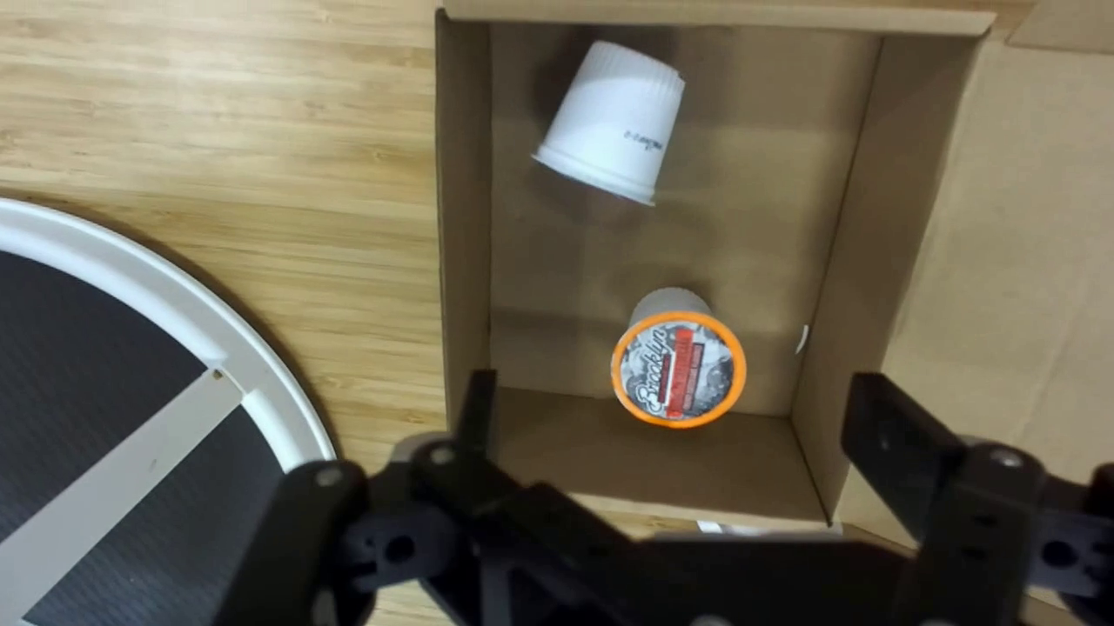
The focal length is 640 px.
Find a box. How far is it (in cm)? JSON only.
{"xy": [879, 262], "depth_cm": 21.3}
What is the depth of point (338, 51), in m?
0.253
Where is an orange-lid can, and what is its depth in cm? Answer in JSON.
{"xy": [679, 369], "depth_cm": 24.3}
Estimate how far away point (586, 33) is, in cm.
24.1
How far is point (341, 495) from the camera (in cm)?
10.2
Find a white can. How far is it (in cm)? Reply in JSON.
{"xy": [612, 126], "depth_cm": 20.8}
